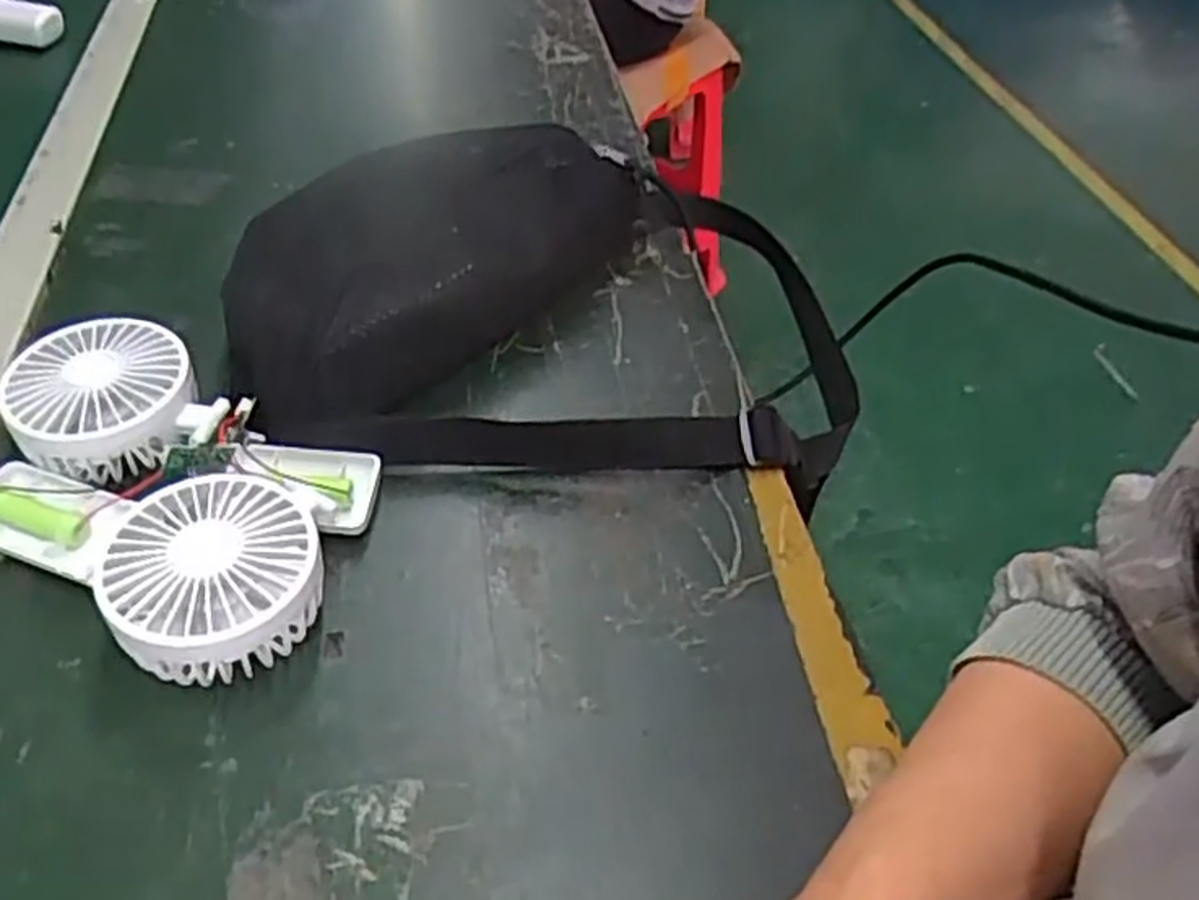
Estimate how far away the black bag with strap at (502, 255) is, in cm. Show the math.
Endpoints: (221, 287), (850, 367)
Physical span ~ 35.6 cm
Apparent span = sqrt((850 - 221)**2 + (367 - 287)**2) = 634 px
Focal length ~ 1000 px
Distance from the camera = focal length * physical span / apparent span = 1000 * 35.6 / 634 = 56.2 cm
